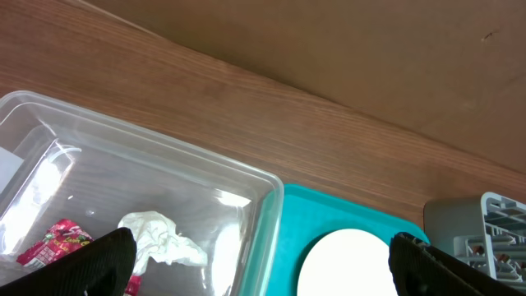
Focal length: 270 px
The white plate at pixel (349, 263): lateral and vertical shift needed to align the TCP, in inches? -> 5.3 in to the right and 10.7 in down
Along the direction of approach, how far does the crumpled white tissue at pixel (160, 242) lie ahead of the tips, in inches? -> 6.4 in
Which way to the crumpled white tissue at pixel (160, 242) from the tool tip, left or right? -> left
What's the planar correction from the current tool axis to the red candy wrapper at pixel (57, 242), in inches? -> 9.2 in to the left and 6.1 in down
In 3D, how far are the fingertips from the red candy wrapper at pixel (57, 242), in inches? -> 12.6 in
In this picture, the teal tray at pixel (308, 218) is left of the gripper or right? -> right
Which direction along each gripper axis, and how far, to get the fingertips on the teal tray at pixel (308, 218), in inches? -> 2.8 in to the right, 8.4 in down and 10.3 in forward
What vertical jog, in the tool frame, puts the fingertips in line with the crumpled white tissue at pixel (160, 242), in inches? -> 6.5 in down
